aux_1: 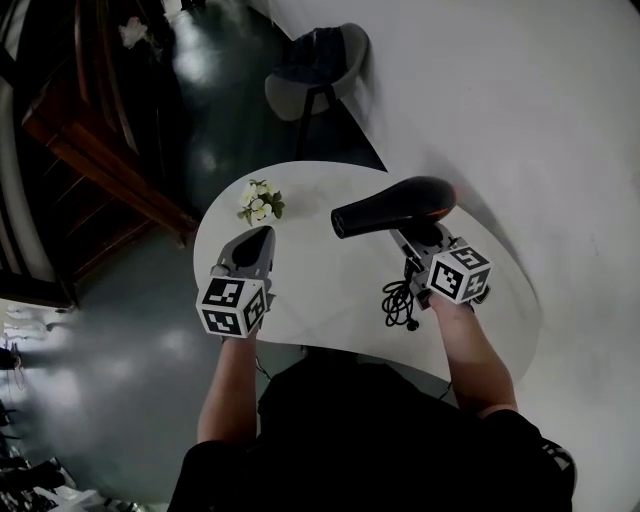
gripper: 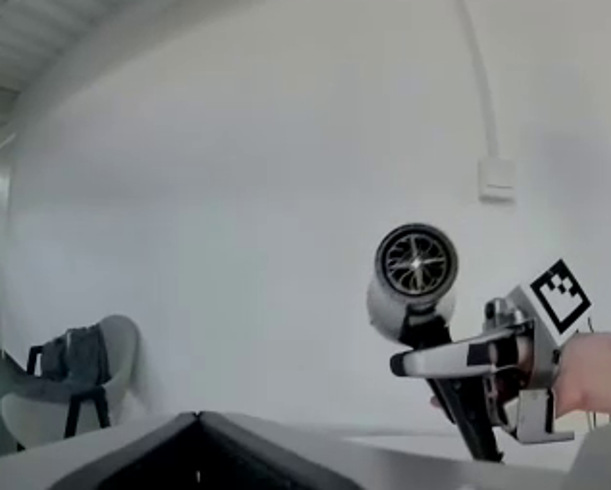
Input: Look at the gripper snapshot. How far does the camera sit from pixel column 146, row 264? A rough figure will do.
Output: Looks like 985mm.
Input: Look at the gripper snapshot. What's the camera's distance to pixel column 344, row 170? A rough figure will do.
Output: Approximately 809mm.
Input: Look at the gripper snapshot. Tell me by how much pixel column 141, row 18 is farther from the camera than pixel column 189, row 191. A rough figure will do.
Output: by 196mm
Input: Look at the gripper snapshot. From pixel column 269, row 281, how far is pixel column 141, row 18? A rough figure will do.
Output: It comes to 1499mm.
